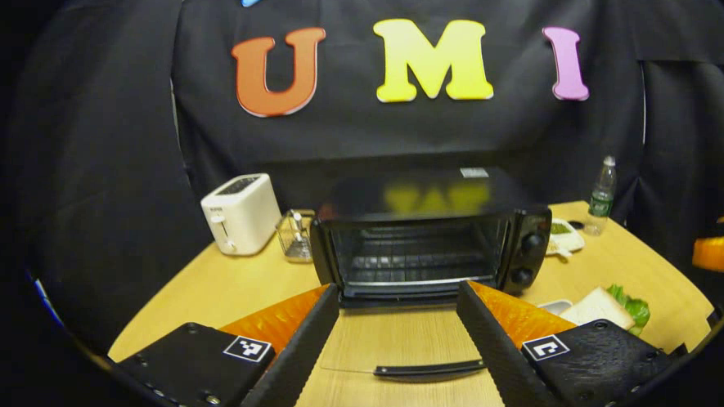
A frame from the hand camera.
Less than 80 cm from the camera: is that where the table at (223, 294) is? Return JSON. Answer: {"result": true}
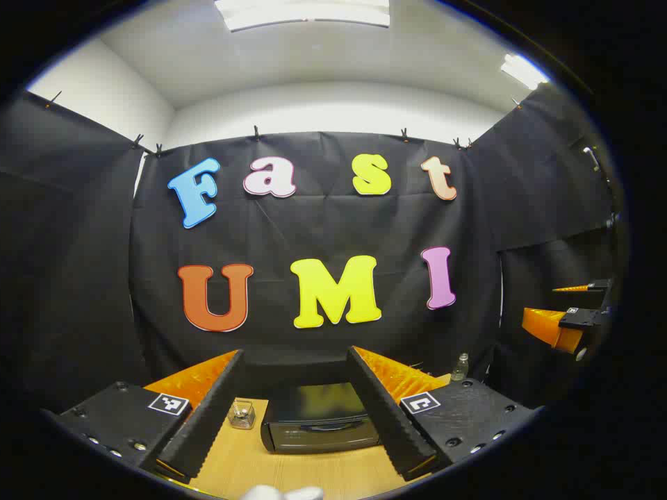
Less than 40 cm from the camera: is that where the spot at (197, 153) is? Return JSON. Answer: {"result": false}
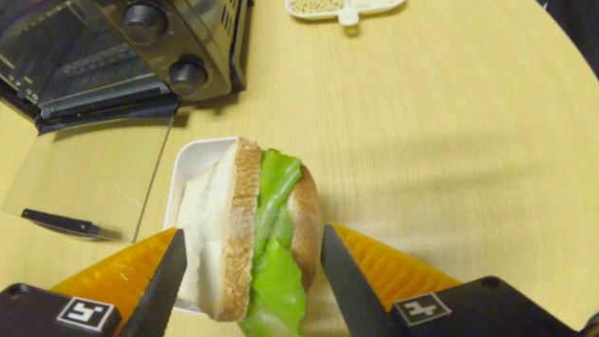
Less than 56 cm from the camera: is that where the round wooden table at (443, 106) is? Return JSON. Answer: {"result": true}
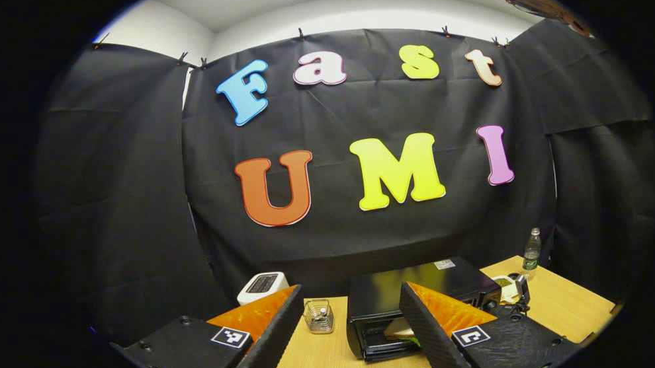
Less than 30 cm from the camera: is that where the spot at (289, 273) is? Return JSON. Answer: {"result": false}
